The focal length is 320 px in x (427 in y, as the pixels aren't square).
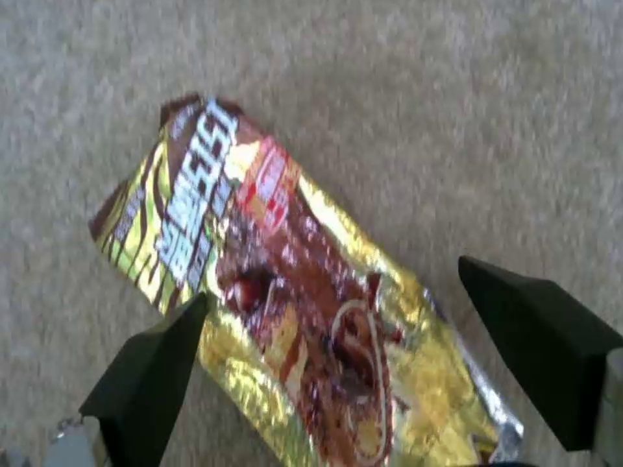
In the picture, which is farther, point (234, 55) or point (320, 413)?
point (234, 55)

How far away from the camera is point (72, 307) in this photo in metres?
0.127

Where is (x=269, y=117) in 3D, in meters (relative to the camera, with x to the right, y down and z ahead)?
(-0.018, -0.037, 0.139)

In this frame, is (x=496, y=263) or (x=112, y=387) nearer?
(x=112, y=387)

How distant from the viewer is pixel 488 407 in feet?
0.363

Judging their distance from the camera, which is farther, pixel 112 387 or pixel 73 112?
pixel 73 112

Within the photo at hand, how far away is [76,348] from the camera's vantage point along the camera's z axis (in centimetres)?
12.4

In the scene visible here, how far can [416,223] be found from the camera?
0.432 ft

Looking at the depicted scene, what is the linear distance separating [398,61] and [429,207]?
0.053 m

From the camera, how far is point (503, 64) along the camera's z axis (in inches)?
5.73

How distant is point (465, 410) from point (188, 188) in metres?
0.119

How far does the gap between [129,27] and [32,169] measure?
0.205ft

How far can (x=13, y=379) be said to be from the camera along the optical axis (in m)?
0.119

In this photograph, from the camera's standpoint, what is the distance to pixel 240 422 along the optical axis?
0.410 ft

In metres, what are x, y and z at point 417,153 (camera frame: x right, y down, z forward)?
(0.045, -0.025, 0.137)

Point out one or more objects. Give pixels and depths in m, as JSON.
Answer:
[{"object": "brown-gold snack wrapper", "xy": [298, 305], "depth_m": 0.117}]

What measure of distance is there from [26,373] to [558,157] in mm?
226

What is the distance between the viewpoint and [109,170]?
137mm
